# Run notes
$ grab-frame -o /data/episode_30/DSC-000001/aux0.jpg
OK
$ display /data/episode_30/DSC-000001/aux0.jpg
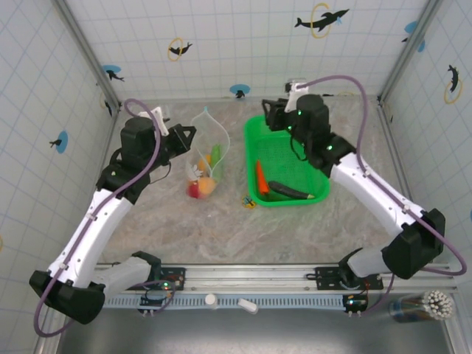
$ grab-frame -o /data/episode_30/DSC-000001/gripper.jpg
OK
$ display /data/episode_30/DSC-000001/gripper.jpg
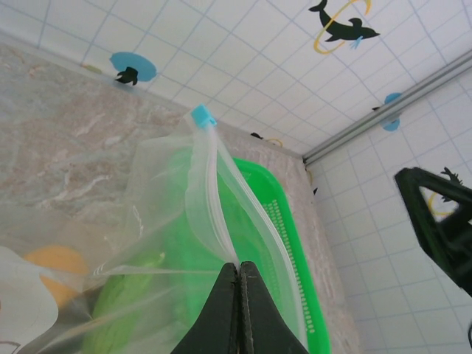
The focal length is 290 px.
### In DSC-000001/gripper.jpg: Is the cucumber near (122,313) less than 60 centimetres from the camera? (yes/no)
Yes

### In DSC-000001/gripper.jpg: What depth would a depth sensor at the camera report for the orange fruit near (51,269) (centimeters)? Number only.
32.4

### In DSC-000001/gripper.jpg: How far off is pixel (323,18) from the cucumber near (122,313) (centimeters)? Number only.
59.4

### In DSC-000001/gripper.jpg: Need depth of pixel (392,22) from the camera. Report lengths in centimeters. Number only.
58.2

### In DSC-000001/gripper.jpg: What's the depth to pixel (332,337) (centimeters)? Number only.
63.3

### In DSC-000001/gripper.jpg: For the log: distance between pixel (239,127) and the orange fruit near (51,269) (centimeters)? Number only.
57.8

